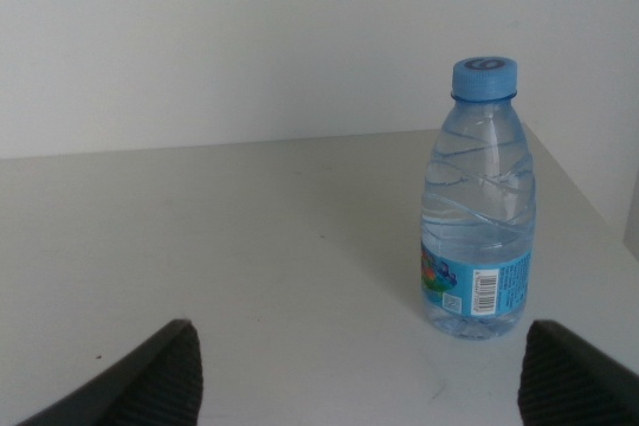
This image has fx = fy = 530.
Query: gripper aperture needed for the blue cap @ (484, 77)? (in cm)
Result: 3.2 cm
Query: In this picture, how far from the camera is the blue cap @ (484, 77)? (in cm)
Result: 26.4 cm
